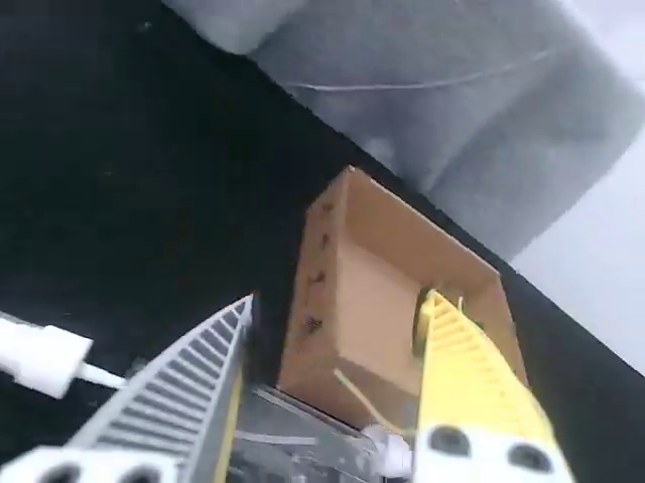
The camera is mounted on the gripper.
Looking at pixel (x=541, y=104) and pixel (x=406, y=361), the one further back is pixel (x=541, y=104).
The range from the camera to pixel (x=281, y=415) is 0.197 m.
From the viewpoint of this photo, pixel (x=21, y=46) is 0.274 m away.
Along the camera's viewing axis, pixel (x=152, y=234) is 0.249 m out.
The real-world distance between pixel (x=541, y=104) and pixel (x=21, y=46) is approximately 0.385 m.
